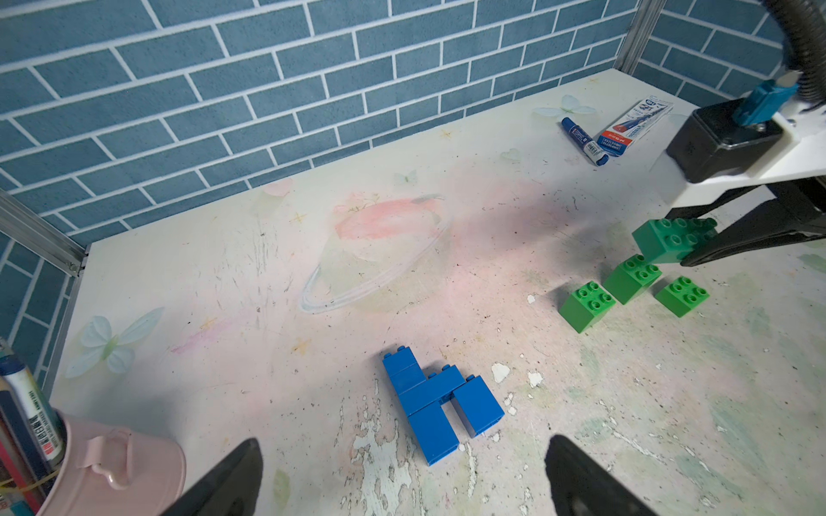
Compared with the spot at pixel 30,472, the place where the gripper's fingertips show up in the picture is higher.
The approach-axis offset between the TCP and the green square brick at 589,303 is 19.4 cm.
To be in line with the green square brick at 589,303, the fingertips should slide 19.4 cm right.
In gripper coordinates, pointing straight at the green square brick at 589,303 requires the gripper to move down.
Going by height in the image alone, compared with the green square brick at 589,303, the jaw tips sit lower.
